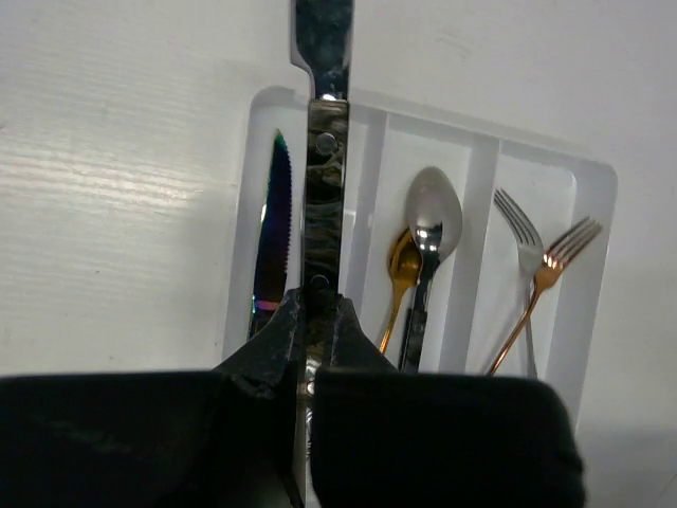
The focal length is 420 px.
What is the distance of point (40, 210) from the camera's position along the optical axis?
223 millimetres

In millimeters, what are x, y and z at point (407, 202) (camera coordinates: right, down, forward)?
(47, -37, 280)

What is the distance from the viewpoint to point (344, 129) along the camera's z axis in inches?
4.76

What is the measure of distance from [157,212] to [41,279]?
7.1cm

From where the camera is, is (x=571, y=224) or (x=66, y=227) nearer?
(x=66, y=227)

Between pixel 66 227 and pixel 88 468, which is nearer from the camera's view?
pixel 88 468

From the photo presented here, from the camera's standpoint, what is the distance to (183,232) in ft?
0.805

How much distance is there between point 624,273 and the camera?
354 millimetres

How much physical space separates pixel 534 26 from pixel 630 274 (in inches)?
8.70

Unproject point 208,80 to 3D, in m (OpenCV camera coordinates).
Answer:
(-0.076, -0.103, 0.241)

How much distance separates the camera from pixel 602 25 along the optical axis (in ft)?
1.052

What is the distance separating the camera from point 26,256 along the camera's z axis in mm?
223

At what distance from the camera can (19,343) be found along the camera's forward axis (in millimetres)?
227

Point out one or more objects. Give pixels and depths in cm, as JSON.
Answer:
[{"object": "iridescent knife", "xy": [273, 242], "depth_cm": 25.6}, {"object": "dark-handled silver knife", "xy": [321, 159], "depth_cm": 12.4}, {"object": "white tray", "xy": [595, 185], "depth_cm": 31.0}, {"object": "copper fork", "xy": [550, 265], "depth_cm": 30.1}]

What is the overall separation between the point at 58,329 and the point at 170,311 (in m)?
0.060

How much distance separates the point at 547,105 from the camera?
1.026ft

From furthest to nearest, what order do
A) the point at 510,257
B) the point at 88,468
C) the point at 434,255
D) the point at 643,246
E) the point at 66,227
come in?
the point at 643,246 → the point at 510,257 → the point at 434,255 → the point at 66,227 → the point at 88,468

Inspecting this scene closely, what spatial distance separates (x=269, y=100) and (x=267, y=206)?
64 mm
